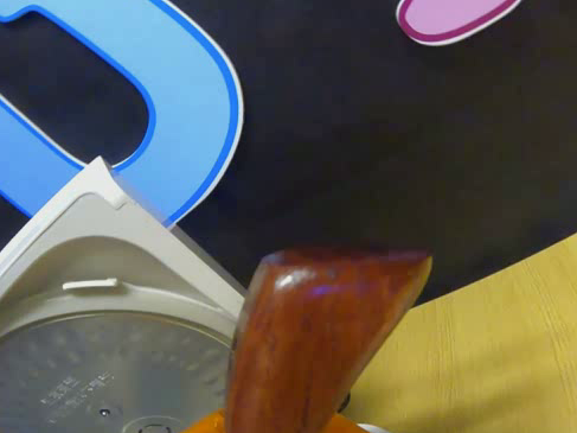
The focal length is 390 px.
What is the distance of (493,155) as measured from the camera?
0.967ft

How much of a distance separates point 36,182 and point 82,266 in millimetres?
246

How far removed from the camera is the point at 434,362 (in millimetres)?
408

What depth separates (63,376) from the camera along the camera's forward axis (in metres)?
0.143

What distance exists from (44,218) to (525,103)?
0.338 m

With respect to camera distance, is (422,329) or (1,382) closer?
(1,382)

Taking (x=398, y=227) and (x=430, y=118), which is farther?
(x=398, y=227)

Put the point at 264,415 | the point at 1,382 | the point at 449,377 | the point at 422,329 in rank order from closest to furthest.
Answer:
the point at 264,415 < the point at 1,382 < the point at 449,377 < the point at 422,329

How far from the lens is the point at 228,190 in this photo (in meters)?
0.315

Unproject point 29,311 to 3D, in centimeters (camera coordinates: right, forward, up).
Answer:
(-10.7, 12.6, -4.3)

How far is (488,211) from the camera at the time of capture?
1.101 ft

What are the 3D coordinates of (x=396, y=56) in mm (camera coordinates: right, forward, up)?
(78, 242, 129)

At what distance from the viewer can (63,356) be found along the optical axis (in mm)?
139

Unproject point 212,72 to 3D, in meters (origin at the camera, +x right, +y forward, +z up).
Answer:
(-0.052, 0.251, 0.117)

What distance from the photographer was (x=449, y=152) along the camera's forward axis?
0.291 metres

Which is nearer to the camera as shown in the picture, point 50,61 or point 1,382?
point 1,382

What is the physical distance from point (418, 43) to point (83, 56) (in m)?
0.248

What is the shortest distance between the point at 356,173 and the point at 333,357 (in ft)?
0.827

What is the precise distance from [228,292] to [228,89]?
0.177 meters

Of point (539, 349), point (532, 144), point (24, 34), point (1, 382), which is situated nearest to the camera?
point (1, 382)

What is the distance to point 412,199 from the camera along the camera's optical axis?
322 millimetres

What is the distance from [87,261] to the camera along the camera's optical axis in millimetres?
130

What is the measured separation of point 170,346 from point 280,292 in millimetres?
117
